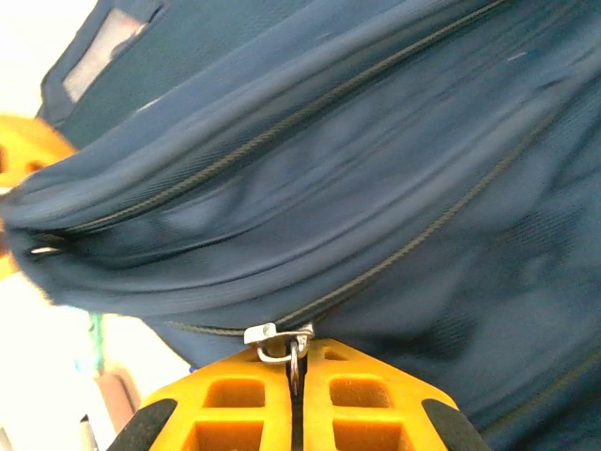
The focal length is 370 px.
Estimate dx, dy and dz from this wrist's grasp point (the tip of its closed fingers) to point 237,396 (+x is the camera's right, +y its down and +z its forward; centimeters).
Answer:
(-1.4, -0.1, -2.0)

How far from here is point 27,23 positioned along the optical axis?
0.51m

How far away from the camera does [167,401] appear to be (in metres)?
0.06

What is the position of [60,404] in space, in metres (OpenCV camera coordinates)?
(-0.204, 0.152, 0.306)

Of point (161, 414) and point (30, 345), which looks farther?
point (30, 345)

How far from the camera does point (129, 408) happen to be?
0.27m

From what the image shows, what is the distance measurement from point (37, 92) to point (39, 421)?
38.1 centimetres

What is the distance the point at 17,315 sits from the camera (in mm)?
363

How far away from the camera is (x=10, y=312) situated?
36.9 cm

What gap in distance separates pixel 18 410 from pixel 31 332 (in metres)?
0.07

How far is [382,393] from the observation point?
7.0 centimetres

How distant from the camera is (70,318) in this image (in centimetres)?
32.4

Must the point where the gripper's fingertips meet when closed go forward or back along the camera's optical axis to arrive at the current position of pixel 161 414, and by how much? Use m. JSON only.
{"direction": "back", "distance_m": 0.034}

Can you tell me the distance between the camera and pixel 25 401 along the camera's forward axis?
328 mm

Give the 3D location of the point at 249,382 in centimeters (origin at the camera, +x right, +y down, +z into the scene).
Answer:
(-1.0, 3.1, 7.2)

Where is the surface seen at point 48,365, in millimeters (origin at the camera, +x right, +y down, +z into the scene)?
(-227, 126, 325)

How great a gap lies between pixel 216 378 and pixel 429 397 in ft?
0.13

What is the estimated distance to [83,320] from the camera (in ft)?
1.03

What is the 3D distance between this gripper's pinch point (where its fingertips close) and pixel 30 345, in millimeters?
366

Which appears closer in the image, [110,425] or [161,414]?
[161,414]

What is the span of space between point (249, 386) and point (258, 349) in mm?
10

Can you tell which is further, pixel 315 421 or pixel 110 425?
pixel 110 425

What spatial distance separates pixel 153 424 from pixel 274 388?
0.02m
